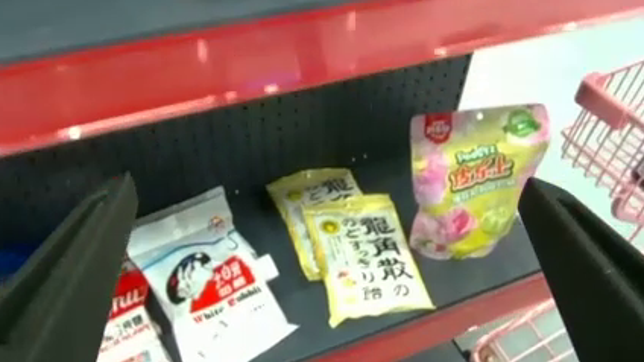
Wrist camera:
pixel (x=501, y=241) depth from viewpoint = 69.7 cm
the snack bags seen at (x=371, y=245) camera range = 65.2 cm
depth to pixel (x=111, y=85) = 24.5 cm
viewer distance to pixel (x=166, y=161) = 65.1 cm
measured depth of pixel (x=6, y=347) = 7.4 cm
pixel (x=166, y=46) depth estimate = 25.1 cm
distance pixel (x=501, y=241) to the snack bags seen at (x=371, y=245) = 18.9 cm
